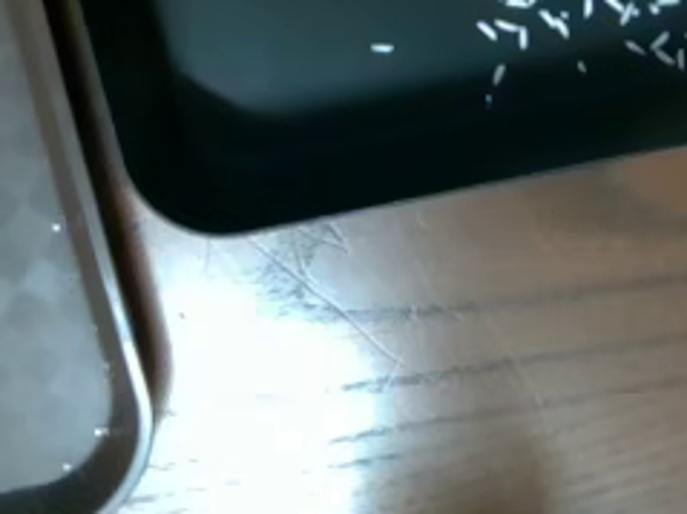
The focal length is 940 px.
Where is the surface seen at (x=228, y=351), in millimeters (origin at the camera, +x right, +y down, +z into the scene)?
(-35, 29, 298)

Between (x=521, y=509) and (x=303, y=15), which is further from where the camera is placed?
(x=521, y=509)

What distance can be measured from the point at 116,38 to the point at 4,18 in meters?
0.038

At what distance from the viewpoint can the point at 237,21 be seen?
0.259 metres

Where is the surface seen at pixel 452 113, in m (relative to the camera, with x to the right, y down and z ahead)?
(0.032, -0.042, 0.268)

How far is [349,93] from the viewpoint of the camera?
0.874 feet

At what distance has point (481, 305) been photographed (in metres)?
0.292

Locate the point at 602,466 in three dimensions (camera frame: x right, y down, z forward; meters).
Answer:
(0.086, 0.069, 0.312)

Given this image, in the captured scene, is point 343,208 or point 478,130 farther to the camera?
point 478,130

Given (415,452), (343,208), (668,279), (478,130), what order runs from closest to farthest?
(343,208) → (478,130) → (668,279) → (415,452)

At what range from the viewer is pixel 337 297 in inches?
11.46

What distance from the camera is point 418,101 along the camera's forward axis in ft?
0.876

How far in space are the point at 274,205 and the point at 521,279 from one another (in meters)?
0.084

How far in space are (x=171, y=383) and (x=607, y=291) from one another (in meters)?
0.140

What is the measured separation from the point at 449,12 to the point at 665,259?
0.103 meters

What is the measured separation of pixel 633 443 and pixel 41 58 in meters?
0.220

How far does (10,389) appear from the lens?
0.299 meters

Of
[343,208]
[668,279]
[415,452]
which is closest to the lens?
[343,208]

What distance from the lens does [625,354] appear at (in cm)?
29.8

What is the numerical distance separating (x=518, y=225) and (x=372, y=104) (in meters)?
0.059

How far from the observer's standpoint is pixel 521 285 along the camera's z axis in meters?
0.290

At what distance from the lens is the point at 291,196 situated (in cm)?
26.0

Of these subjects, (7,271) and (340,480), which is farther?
(340,480)
